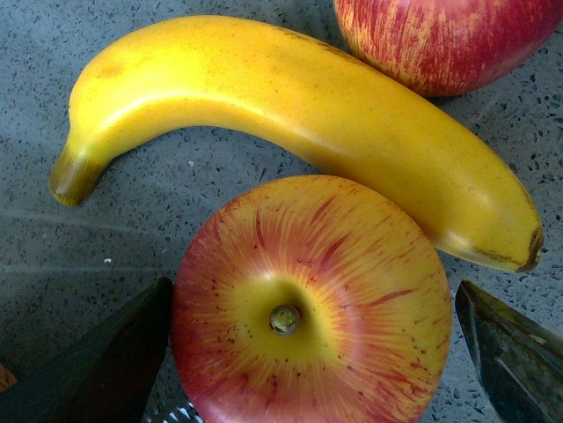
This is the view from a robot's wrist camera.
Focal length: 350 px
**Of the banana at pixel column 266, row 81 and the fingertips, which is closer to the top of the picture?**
The banana at pixel column 266, row 81 is closer to the top edge than the fingertips.

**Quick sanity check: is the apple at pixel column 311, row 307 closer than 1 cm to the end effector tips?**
no

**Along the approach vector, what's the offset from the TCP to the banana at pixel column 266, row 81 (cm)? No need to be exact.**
In the gripper's forward direction, the gap from the tips to the banana measures 4 cm.

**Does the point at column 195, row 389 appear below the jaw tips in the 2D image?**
Yes.

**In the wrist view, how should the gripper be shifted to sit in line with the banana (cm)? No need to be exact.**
The alignment correction needed for the banana in the gripper's frame is 1 cm to the left and 5 cm up.

